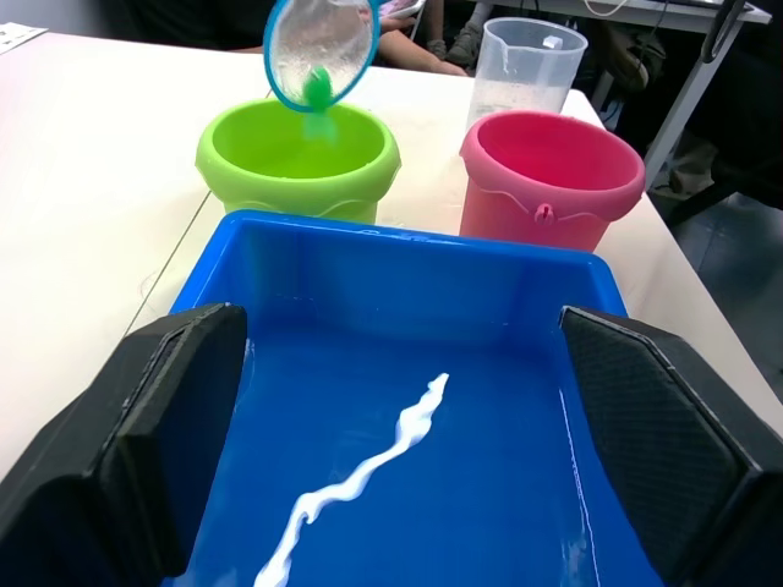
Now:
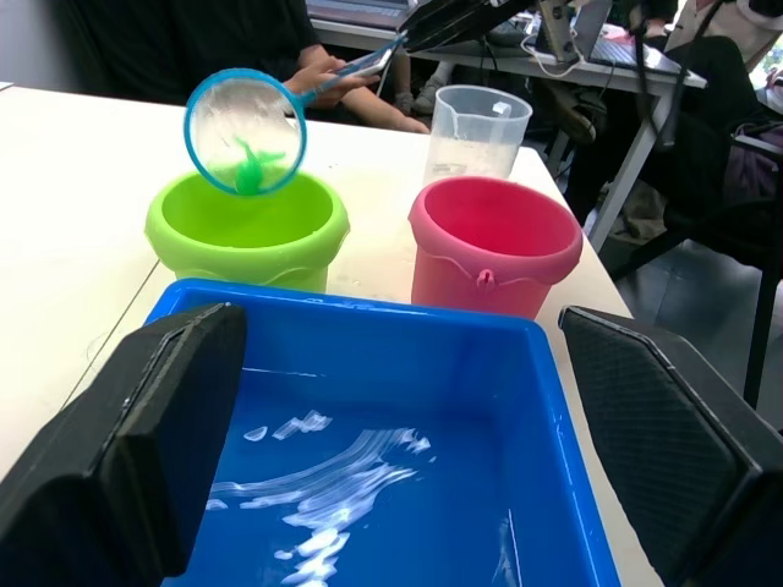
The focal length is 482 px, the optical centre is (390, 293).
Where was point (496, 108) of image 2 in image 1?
[546, 42]
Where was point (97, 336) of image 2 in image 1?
[150, 272]
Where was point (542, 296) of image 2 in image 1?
[601, 232]
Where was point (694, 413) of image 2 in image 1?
on the gripper
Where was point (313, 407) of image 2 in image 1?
[366, 341]
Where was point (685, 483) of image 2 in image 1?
on the gripper
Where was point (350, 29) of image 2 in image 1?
out of view
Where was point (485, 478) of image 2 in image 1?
[540, 413]
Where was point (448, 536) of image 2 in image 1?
[504, 466]
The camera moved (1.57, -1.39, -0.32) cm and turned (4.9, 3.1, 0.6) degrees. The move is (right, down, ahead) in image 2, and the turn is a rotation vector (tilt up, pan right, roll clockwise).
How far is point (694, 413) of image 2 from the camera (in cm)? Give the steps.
Same point in image 1: it moves with the camera, so can't triangulate
Depth by eye ≈ 6.0 cm
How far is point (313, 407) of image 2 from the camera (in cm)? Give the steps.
Same point in image 1: (366, 341)
Lens distortion: small
Without the rotation = (366, 341) rotated by (-4.9, -3.1, -0.6) degrees = (340, 384)
Disparity in x = 340 − 313 = 27 px
Pixels from centre = 340 − 390 = -50 px
Depth = (focal length × move right − pixels from centre × move ahead) ÷ disparity = (482 × 1.57 − (-50) × (-0.32)) ÷ 27 = (756.74 − 16) ÷ 27 = 740.74 ÷ 27 = 27.4 cm
